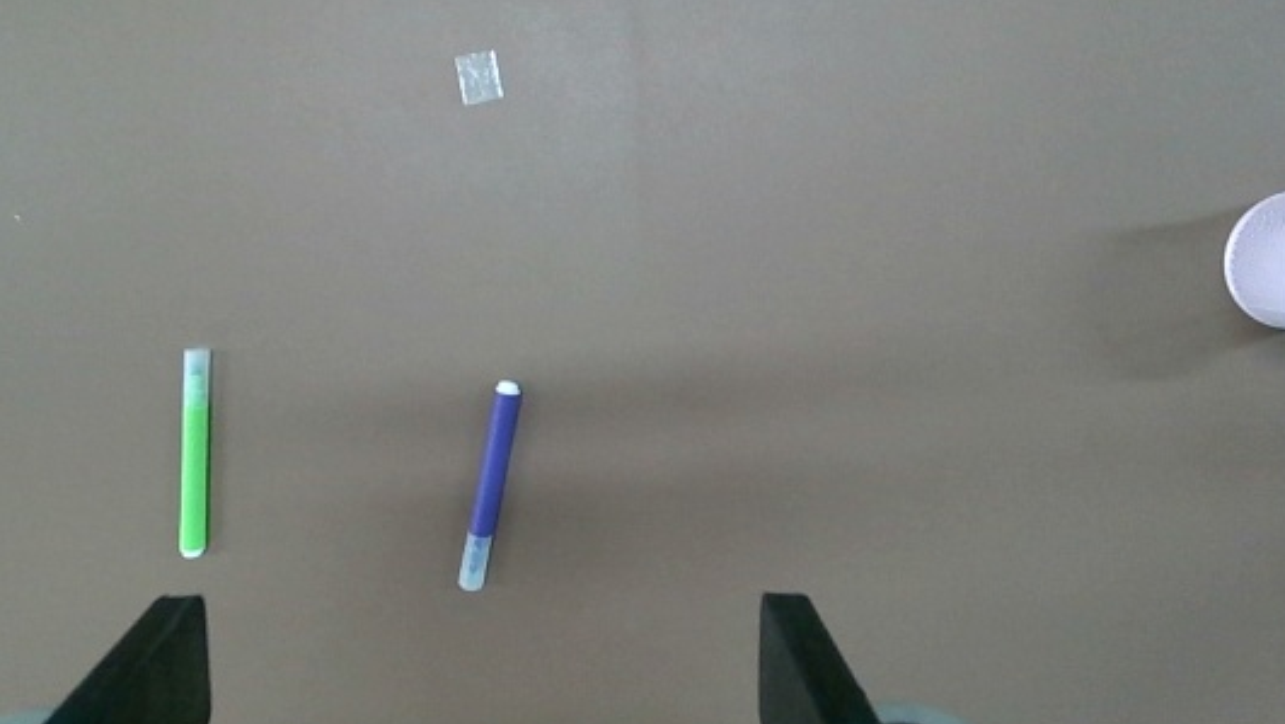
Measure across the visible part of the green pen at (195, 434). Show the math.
True size ≈ 13.4 cm
Opposite edges: (193, 558), (198, 350)
Size in the image = √((198 - 193)² + (558 - 350)²) = 208 px
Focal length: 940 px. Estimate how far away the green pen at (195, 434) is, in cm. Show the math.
Depth = focal length · true size / size in the image = 940 · 13.4 / 208 = 60.6 cm
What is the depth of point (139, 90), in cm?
57.6
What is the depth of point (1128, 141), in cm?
54.8
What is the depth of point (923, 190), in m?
0.56
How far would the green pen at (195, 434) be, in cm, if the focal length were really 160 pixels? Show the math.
Depth = focal length · true size / size in the image = 160 · 13.4 / 208 = 10.3 cm
